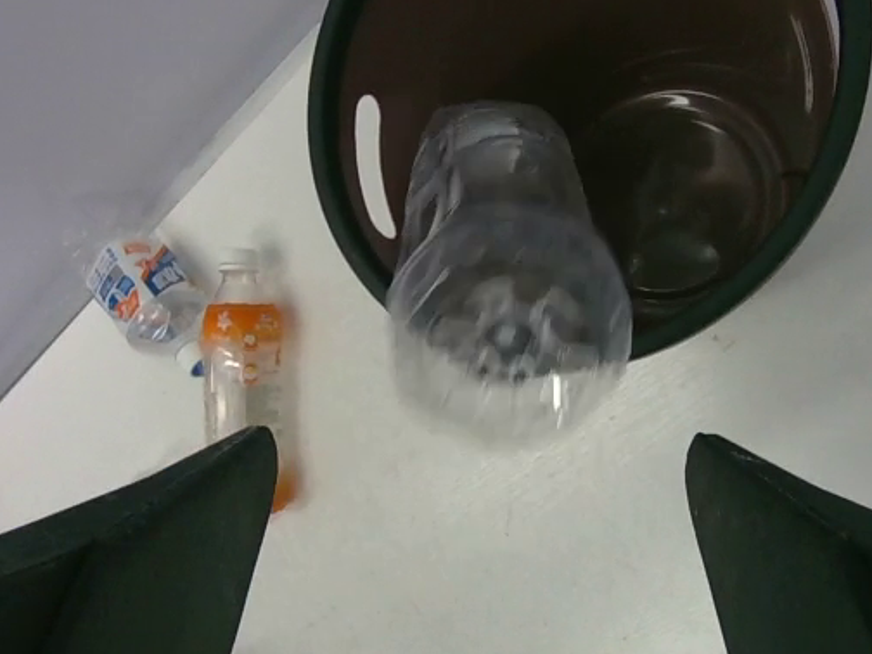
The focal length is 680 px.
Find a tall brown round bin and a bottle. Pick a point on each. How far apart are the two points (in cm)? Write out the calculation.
Tall brown round bin: at (457, 26), depth ≈ 29.4 cm
Bottle: at (243, 320), depth ≈ 52.9 cm
Difference across the image ≈ 21.2 cm
Depth difference = 52.9 − 29.4 = 23.5 cm
Distance = √(difference across the image² + depth difference²) = √(21.2² + 23.5²) = 31.6 cm
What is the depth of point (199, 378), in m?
0.618
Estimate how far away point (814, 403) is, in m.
0.421
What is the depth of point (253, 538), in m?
0.136
